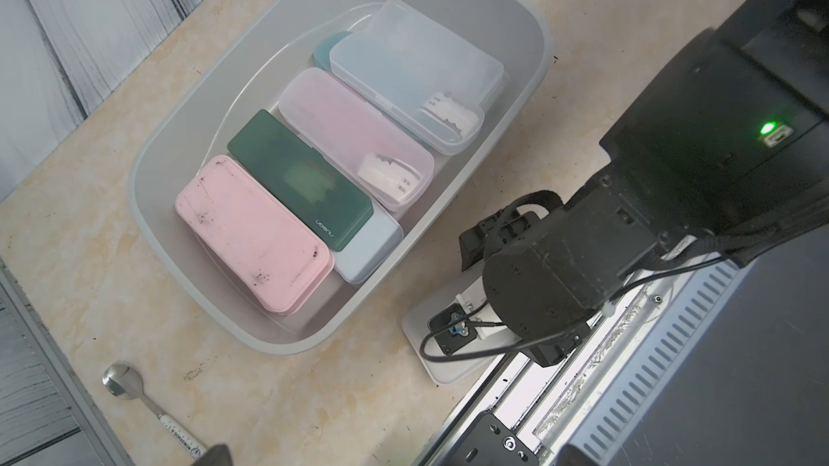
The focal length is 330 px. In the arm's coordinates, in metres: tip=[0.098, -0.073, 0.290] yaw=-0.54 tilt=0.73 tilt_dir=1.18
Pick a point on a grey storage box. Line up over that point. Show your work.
Grey storage box: pixel (148, 163)
Spot straight below the gripper: (415, 379)
Error right in the image ~ -0.312 m
Error up in the image ~ 0.237 m
Image right, in the arm's axes = (cos(yaw), sin(yaw)) = (cos(-0.54), sin(-0.54)) = (0.858, -0.514)
Image up, in the arm's axes = (-sin(yaw), cos(yaw)) = (0.514, 0.858)
Move = error right * image right + error up * image up = -0.312 * (0.858, -0.514) + 0.237 * (0.514, 0.858) = (-0.146, 0.364) m
New position = tip + move = (0.098, -0.073) + (-0.146, 0.364) = (-0.048, 0.291) m
Distance to move = sqrt((-0.146)**2 + 0.364**2) = 0.392 m
Lined up before the move (within 0.02 m)? 0.392 >= 0.02, so no
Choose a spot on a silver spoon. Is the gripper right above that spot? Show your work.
Silver spoon: pixel (123, 379)
Spot straight below the gripper: (415, 379)
Error right in the image ~ -0.360 m
Error up in the image ~ 0.000 m
Image right, in the arm's axes = (cos(yaw), sin(yaw)) = (cos(-0.54), sin(-0.54)) = (0.858, -0.514)
Image up, in the arm's axes = (-sin(yaw), cos(yaw)) = (0.514, 0.858)
Move = error right * image right + error up * image up = -0.360 * (0.858, -0.514) + 0.000 * (0.514, 0.858) = (-0.309, 0.185) m
New position = tip + move = (0.098, -0.073) + (-0.309, 0.185) = (-0.211, 0.112) m
Distance to move = sqrt((-0.309)**2 + 0.185**2) = 0.360 m
Lined up (within 0.02 m)? 0.360 >= 0.02, so no
